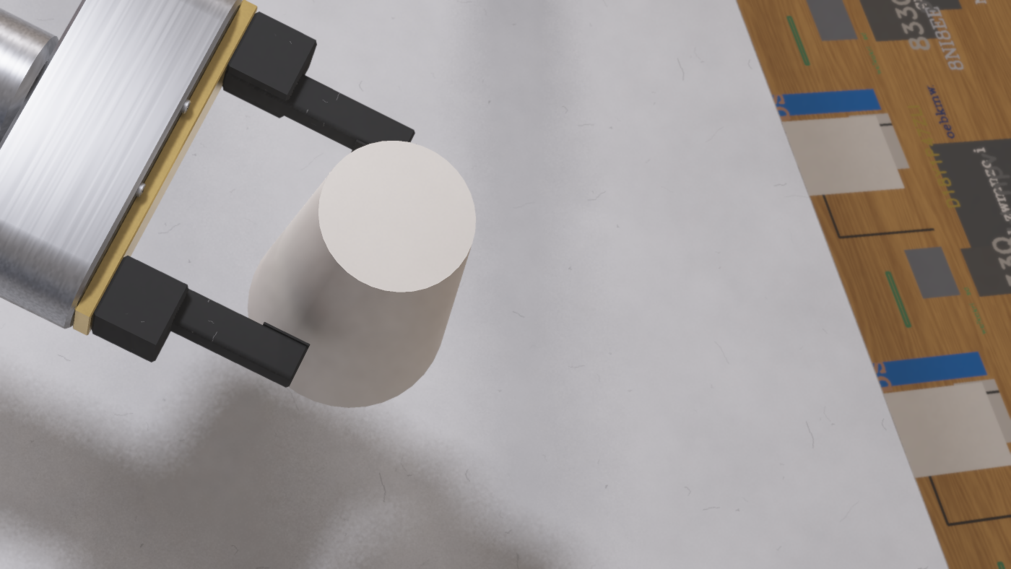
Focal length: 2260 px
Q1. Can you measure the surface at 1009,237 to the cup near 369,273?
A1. about 141.8 centimetres

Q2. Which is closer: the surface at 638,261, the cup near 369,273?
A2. the cup near 369,273

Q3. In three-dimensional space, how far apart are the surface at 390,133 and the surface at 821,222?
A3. about 124.9 centimetres

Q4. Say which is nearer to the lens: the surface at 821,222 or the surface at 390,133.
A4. the surface at 390,133

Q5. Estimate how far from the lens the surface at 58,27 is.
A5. about 107.9 centimetres

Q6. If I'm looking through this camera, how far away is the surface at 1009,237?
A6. about 204.8 centimetres

